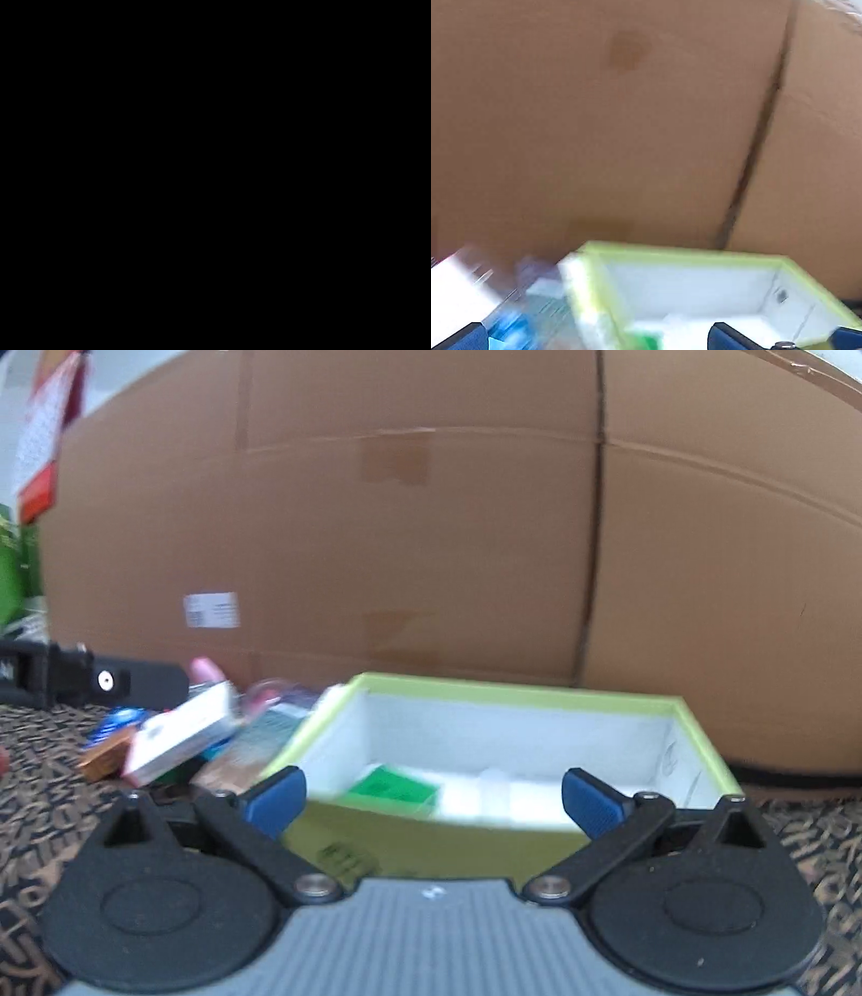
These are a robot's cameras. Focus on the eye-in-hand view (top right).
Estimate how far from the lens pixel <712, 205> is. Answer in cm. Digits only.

44.1

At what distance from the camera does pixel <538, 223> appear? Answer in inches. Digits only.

14.4

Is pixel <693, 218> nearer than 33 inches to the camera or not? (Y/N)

Y

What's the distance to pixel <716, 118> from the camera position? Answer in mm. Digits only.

409

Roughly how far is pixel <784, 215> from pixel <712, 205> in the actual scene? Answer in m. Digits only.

0.108

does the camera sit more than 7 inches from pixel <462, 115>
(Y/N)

Y

